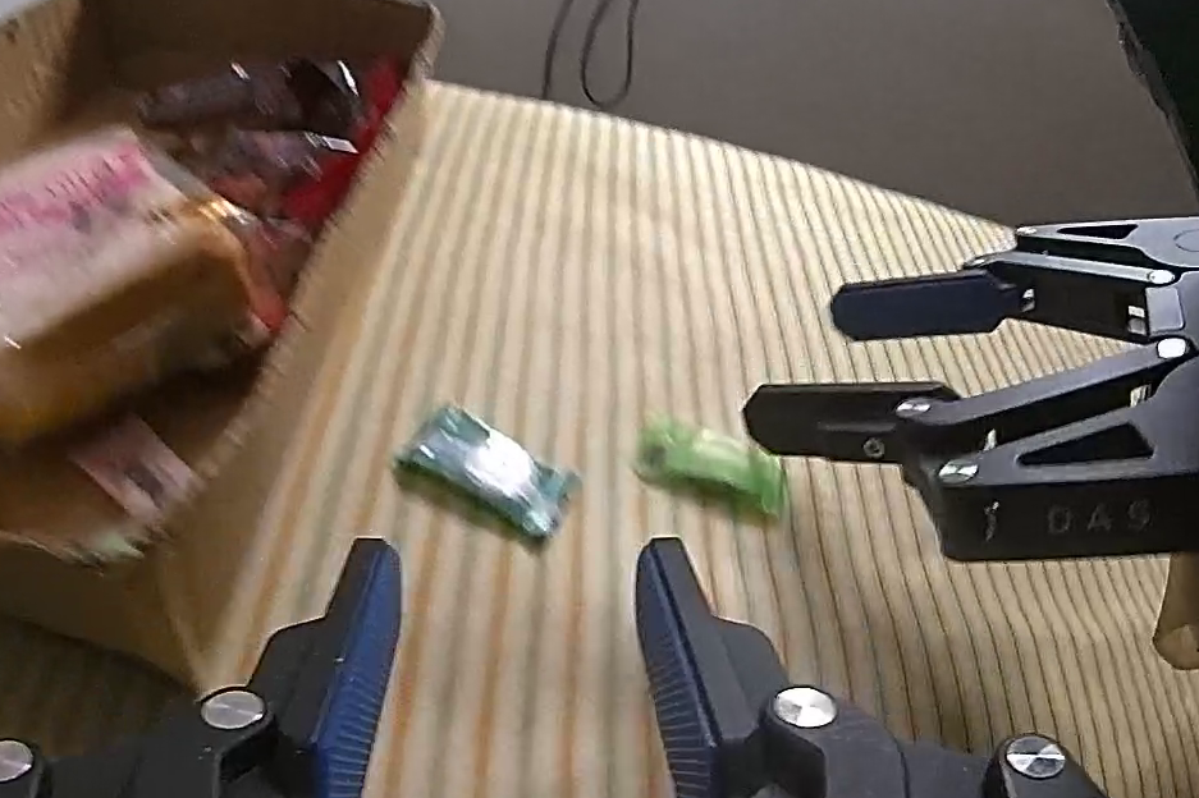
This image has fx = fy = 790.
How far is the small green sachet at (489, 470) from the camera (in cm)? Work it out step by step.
Physical size ≈ 4.5 cm
Edge pixels: (418, 432), (563, 509)
Size in the image = √((563 − 418)² + (509 − 432)²) = 164 px
Depth = focal length × physical size ÷ size in the image = 790 × 4.5 ÷ 164 = 21.7 cm
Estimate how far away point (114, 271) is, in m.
0.17
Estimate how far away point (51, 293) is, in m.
0.16
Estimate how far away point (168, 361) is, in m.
0.18
